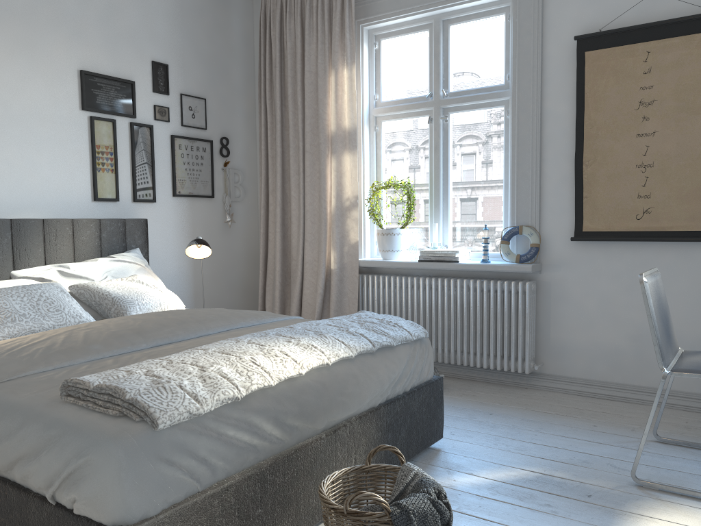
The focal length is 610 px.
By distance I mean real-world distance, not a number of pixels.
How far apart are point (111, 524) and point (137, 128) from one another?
3.03 m

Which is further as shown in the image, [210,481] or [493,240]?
[493,240]

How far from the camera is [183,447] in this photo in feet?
4.93

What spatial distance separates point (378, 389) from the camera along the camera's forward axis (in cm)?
218

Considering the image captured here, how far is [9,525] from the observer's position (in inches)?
64.6

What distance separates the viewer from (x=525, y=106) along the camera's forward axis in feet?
11.7

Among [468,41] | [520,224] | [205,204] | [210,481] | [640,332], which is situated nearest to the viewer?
[210,481]

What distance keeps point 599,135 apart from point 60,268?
302cm

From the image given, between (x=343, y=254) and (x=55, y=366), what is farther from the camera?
(x=343, y=254)

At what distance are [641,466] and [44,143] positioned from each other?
340 cm

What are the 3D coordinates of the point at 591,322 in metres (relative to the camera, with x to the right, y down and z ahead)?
(1.38, 0.27, 3.47)

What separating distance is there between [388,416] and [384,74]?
2.74 meters

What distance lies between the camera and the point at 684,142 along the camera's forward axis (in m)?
3.11

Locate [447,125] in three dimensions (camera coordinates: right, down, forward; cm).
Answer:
(64, -98, 399)

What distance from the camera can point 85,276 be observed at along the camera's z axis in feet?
10.7

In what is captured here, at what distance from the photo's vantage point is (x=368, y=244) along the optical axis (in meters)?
4.34

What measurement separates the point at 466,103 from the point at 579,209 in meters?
1.02

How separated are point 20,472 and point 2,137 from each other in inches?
90.1

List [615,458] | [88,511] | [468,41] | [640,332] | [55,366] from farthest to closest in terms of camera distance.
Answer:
[468,41] → [640,332] → [615,458] → [55,366] → [88,511]

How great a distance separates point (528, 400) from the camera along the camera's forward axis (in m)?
3.40

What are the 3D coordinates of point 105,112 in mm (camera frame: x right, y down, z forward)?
(-1490, -980, 3685)

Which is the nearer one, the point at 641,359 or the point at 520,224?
the point at 641,359

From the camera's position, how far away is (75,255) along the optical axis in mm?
3409
